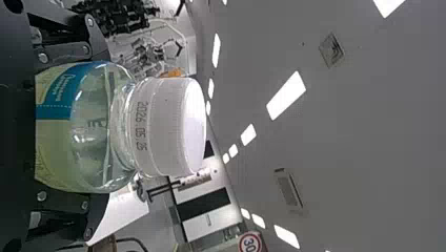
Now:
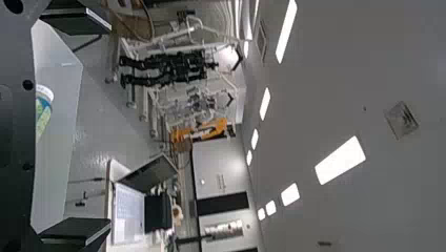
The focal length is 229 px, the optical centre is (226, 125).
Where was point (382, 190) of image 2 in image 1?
[319, 115]
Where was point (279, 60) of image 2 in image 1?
[224, 1]
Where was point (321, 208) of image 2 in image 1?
[274, 141]
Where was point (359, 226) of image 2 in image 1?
[304, 149]
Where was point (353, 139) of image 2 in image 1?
[296, 74]
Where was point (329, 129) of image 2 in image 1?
[275, 68]
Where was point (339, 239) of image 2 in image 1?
[289, 164]
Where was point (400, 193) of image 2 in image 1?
[332, 115]
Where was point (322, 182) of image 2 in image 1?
[273, 118]
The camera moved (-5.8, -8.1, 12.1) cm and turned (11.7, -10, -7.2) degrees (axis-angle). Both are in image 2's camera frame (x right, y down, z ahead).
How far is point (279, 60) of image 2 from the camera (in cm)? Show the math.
Match in image 1: (224, 1)
Lens distortion: small
Without the rotation = (224, 1) rotated by (-11.7, 10, 7.2) degrees = (275, 58)
Disparity in x = 275 - 279 = -4 px, too small to triangulate
Estimated depth: about 447.7 cm
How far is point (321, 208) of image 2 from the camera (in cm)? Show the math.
Match in image 1: (274, 141)
Lens distortion: small
Without the rotation = (274, 141) rotated by (-11.7, 10, 7.2) degrees = (315, 201)
Disparity in y = 201 - 208 = -7 px, too small to triangulate
Estimated depth: about 354.5 cm
